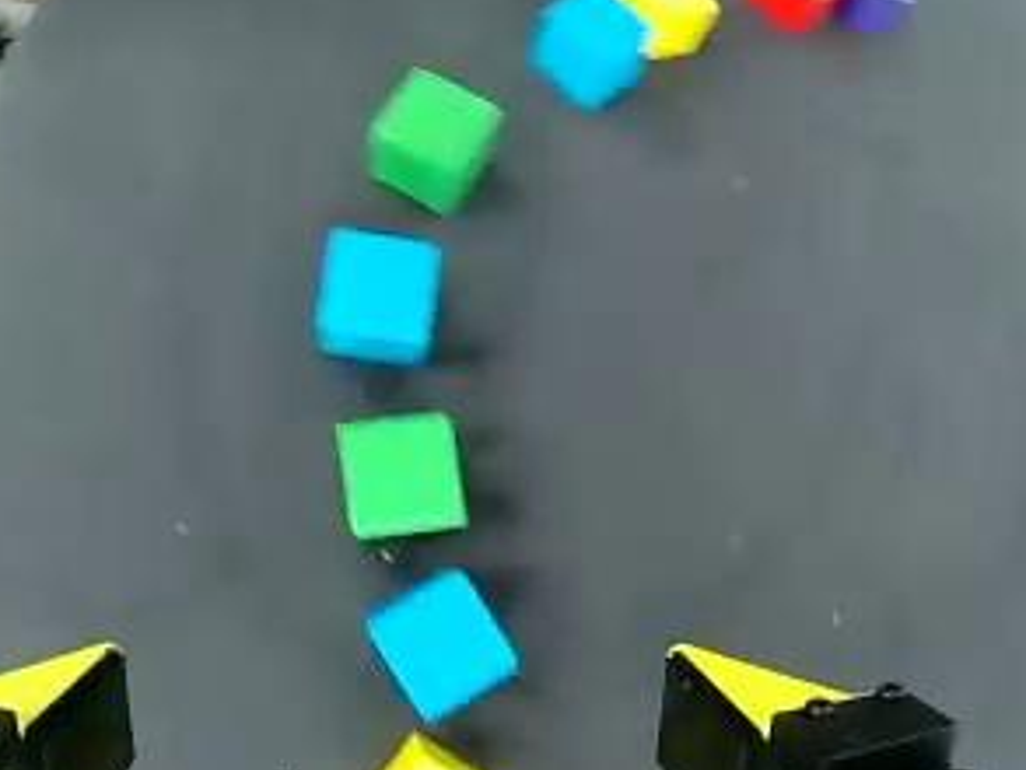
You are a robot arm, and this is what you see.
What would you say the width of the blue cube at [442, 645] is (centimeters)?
3.1
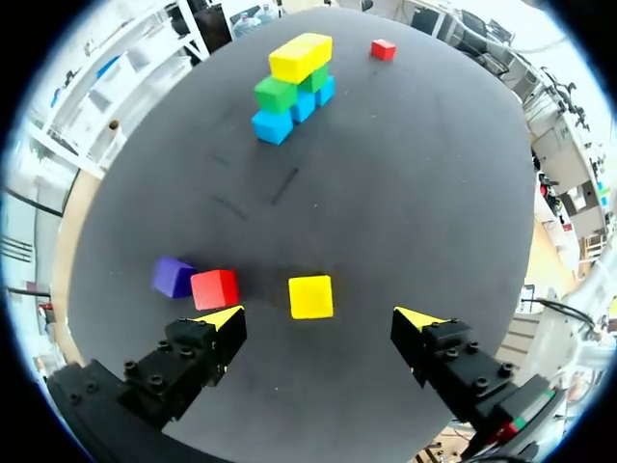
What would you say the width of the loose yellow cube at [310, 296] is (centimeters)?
3.0
